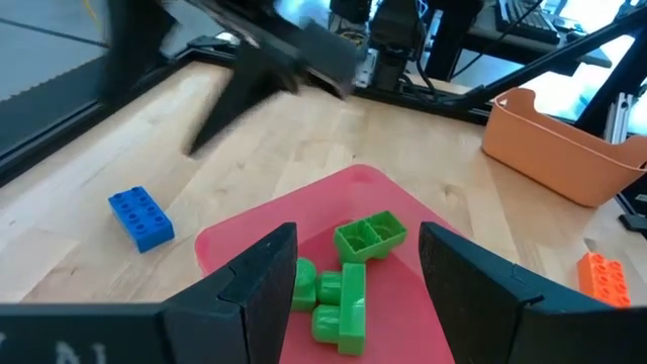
Question: Estimate the camera's range to the blue block near [147, 223]. In inches, please. Leave out the unit.
Answer: 11

Question: So how far is the blue block near [147, 223] from the orange block near [601, 276] (inches)? Leave out the unit.
Answer: 17

Question: Tell me if the green block near [367, 238] would slide into a 0.8 inches opening without touching the sides.
Answer: No.

